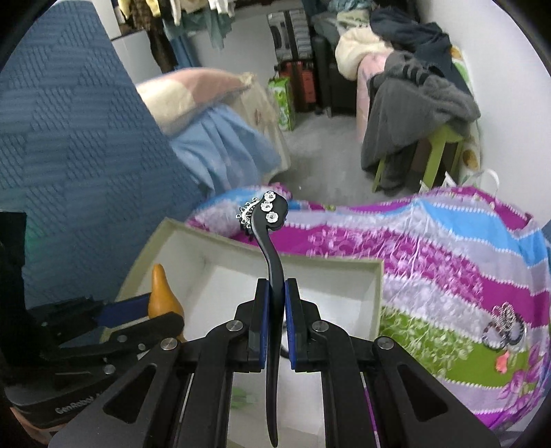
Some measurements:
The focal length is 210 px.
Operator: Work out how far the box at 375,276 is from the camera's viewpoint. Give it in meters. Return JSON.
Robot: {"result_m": 0.154}
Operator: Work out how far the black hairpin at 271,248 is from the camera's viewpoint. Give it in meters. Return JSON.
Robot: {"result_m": 0.125}
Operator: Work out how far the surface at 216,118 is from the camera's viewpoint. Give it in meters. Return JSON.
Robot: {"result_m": 0.406}
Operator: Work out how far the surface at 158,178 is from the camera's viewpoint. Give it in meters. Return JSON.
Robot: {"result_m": 0.277}
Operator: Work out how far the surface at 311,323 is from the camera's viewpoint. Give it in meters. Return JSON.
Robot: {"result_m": 0.083}
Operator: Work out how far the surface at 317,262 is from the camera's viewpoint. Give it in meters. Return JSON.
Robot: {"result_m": 0.169}
